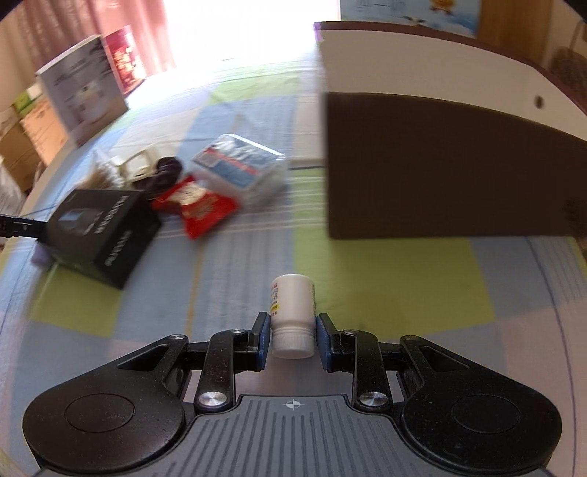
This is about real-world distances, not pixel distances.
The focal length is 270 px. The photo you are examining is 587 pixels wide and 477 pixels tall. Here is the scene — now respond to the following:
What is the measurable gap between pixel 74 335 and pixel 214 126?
30.0 centimetres

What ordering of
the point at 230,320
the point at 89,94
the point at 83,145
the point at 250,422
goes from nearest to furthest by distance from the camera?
1. the point at 250,422
2. the point at 230,320
3. the point at 89,94
4. the point at 83,145

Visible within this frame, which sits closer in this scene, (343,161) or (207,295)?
(343,161)

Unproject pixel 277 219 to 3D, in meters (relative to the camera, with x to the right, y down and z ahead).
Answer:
(-0.013, -0.029, 0.229)

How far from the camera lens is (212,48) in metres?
1.226

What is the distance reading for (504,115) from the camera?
0.331ft

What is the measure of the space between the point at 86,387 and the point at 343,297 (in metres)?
0.162

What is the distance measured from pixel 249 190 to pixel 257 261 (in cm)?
5.9

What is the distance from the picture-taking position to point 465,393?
0.052 m

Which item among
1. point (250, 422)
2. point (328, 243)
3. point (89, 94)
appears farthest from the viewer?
point (89, 94)

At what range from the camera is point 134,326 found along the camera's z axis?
0.184 m

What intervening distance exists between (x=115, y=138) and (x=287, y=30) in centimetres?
139.0

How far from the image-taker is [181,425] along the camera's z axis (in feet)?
0.150

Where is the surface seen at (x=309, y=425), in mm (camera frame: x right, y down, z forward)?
(4, 36, 50)

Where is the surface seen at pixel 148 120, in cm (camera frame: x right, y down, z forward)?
(-24.4, -22.6, 37.6)

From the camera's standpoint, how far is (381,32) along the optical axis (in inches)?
9.53

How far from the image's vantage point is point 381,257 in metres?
0.199

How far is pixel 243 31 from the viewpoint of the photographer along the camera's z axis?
119.4 centimetres

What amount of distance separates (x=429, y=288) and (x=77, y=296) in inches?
12.10

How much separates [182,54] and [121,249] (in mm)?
1472

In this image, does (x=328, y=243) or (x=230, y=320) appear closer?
(x=230, y=320)

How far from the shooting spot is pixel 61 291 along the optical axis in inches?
8.14

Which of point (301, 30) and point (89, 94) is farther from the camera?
point (301, 30)
